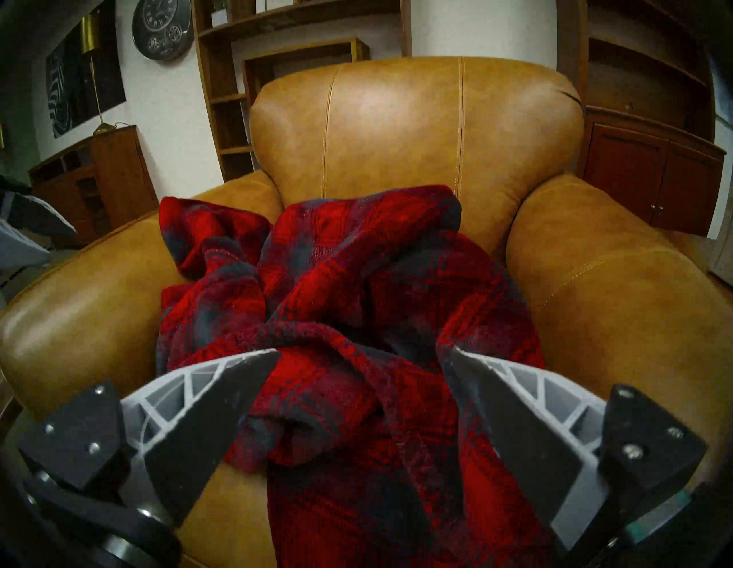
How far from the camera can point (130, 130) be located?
5.672 ft

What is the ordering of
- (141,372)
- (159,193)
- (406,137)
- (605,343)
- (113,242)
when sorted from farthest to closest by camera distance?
1. (159,193)
2. (406,137)
3. (113,242)
4. (141,372)
5. (605,343)

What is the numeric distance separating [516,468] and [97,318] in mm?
457

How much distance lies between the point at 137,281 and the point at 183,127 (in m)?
1.961

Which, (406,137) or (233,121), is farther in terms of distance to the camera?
(233,121)

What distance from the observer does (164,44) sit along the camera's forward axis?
4.420 ft

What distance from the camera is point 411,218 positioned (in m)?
0.251

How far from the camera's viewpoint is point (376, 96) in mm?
560

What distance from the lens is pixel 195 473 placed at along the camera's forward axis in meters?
0.065

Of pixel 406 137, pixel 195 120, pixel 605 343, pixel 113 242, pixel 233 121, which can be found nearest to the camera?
pixel 605 343

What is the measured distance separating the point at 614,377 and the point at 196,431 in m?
0.305

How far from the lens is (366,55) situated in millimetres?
1251

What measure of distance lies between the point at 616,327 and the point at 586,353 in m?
0.040

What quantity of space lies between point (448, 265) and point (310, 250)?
194 millimetres

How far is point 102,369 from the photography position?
0.961 ft

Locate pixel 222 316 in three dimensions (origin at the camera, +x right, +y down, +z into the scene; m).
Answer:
(-0.157, 0.042, 0.304)

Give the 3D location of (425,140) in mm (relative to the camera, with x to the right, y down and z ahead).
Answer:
(126, -275, 536)

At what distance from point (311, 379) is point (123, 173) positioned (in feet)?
8.119

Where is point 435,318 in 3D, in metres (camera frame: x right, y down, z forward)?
(0.064, 0.034, 0.239)

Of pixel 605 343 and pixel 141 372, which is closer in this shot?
pixel 605 343

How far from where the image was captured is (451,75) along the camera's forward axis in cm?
52.8

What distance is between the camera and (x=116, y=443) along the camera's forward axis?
4.4 centimetres
